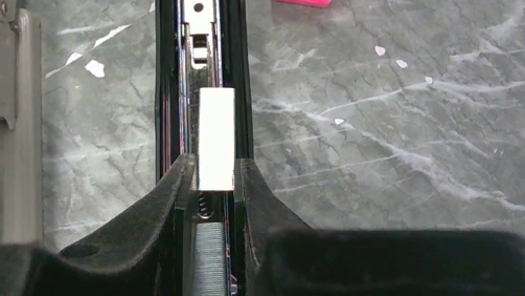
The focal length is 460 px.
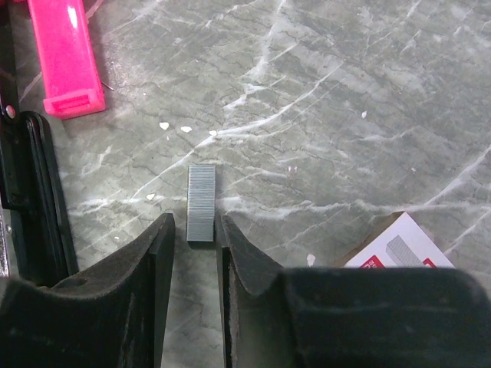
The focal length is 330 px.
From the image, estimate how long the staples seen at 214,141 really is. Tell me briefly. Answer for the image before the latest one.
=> The maximum extent of the staples seen at 214,141 is roughly 3.4 cm.
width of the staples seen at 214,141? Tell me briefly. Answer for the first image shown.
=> The staples seen at 214,141 has a width of 1.2 cm.
